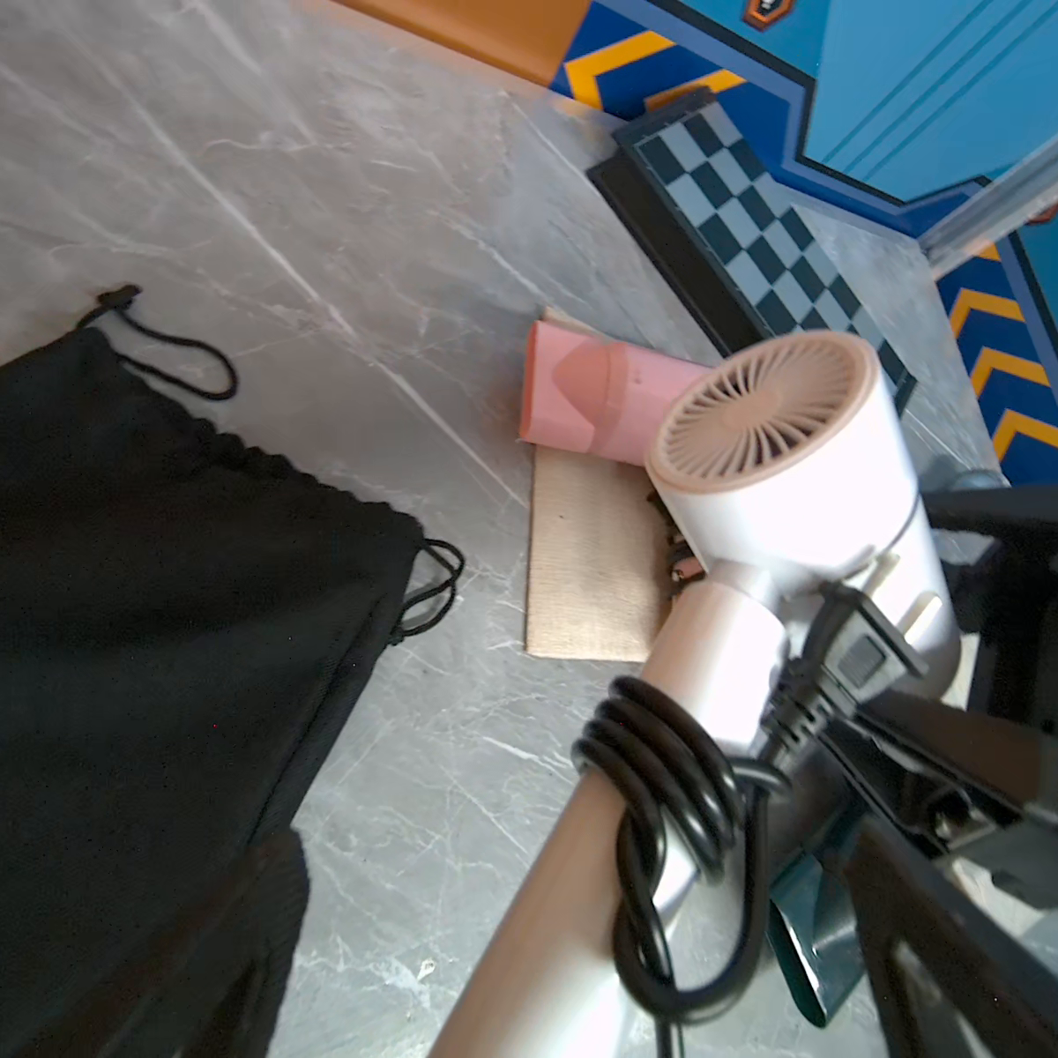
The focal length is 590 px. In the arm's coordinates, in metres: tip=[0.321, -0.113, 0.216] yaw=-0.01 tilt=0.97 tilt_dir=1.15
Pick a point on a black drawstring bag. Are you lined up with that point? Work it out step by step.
Black drawstring bag: pixel (28, 641)
Spot straight below the gripper: (345, 806)
Gap right in the picture: about -0.114 m
Gap up in the picture: about 0.050 m
Picture right, in the arm's axes = (cos(yaw), sin(yaw)) = (cos(-0.01), sin(-0.01)) = (1.000, -0.010)
Picture up, in the arm's axes = (-sin(yaw), cos(yaw)) = (0.010, 1.000)
Move = gap right * picture right + gap up * picture up = -0.114 * (1.000, -0.010) + 0.050 * (0.010, 1.000) = (-0.114, 0.051) m
Goal = tip + move = (0.321, -0.113) + (-0.114, 0.051) = (0.207, -0.062) m
Distance to move = sqrt((-0.114)^2 + 0.051^2) = 0.125 m
Lined up (within 0.02 m)? 0.125 >= 0.02, so no
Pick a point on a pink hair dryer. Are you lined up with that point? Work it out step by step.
Pink hair dryer: pixel (607, 405)
Spot straight below the gripper: (345, 806)
Gap right in the picture: about 0.102 m
Gap up in the picture: about 0.192 m
Picture right, in the arm's axes = (cos(yaw), sin(yaw)) = (cos(-0.01), sin(-0.01)) = (1.000, -0.010)
Picture up, in the arm's axes = (-sin(yaw), cos(yaw)) = (0.010, 1.000)
Move = gap right * picture right + gap up * picture up = 0.102 * (1.000, -0.010) + 0.192 * (0.010, 1.000) = (0.104, 0.191) m
Goal = tip + move = (0.321, -0.113) + (0.104, 0.191) = (0.425, 0.078) m
Distance to move = sqrt(0.104^2 + 0.191^2) = 0.217 m
Lined up (within 0.02 m)? 0.217 >= 0.02, so no
